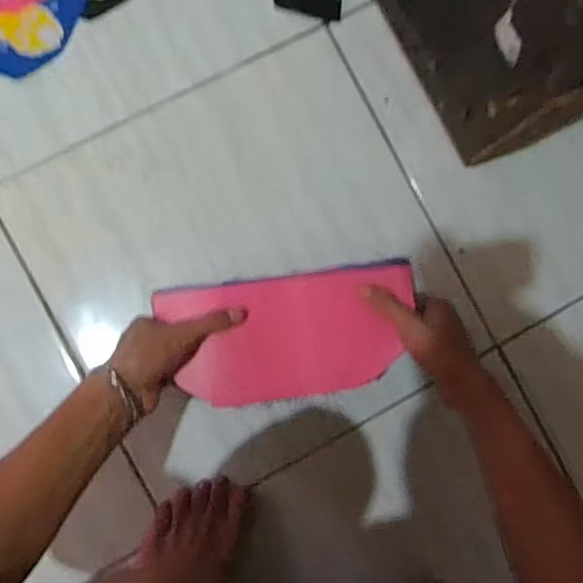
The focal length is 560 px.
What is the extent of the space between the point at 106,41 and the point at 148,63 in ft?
0.164

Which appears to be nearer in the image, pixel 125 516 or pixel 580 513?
pixel 580 513

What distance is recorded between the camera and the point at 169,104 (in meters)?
0.598

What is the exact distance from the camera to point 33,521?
14.31 inches

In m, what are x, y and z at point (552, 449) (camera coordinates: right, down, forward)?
(0.279, 0.169, 0.602)

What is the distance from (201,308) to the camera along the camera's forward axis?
51.7 cm

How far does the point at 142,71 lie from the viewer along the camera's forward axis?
59.3 centimetres

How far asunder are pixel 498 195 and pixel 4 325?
0.538 meters

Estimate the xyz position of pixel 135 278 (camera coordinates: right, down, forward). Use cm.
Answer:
(-16.1, -1.3, 58.0)

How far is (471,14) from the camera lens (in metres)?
0.503

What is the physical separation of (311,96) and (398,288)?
242mm

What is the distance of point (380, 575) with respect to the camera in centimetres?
58.4

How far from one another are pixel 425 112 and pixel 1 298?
0.488 metres

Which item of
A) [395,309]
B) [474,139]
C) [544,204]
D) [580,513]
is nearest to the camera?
[580,513]

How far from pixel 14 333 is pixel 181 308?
19.3 centimetres

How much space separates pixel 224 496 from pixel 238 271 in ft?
0.748

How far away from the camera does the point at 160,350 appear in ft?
1.477

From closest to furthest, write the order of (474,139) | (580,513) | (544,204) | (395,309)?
(580,513) → (395,309) → (474,139) → (544,204)

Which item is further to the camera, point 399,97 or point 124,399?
point 399,97

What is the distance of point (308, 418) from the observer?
59.4 centimetres

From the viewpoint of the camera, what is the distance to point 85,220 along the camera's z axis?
58.0cm

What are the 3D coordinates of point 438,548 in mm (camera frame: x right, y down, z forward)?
(157, 274, 600)
